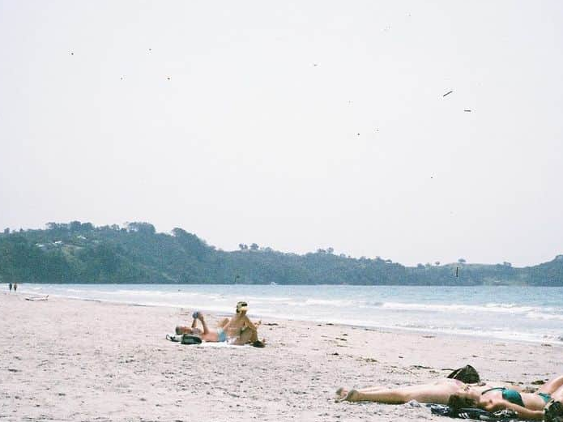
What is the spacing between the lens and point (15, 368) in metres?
8.19

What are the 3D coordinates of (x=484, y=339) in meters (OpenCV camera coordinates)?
(6.24, 3.98, 18.82)

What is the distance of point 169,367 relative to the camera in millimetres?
9226

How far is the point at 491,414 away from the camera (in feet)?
21.0

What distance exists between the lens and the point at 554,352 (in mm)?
15007

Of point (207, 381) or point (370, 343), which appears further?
point (370, 343)

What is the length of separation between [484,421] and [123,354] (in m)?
6.34

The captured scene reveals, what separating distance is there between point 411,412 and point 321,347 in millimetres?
7114

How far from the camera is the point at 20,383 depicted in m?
7.15

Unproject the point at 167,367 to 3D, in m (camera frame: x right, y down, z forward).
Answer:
(-1.76, 2.41, 9.21)

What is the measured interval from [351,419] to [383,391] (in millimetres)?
1144

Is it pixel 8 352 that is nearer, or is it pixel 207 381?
pixel 207 381

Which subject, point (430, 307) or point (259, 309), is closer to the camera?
point (259, 309)

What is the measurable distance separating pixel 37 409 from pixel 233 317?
25.6ft

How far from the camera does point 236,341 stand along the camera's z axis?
12835mm

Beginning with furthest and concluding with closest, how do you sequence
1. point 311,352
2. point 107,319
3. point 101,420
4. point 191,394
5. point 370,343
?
point 107,319
point 370,343
point 311,352
point 191,394
point 101,420

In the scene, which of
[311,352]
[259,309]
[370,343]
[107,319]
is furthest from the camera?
[259,309]

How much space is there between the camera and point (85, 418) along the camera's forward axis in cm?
559

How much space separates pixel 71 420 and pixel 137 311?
23.2 meters

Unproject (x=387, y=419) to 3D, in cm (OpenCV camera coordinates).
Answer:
(109, 214, 625)

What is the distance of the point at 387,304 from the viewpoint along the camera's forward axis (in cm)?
5199

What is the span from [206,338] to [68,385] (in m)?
5.74

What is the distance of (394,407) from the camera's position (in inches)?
270
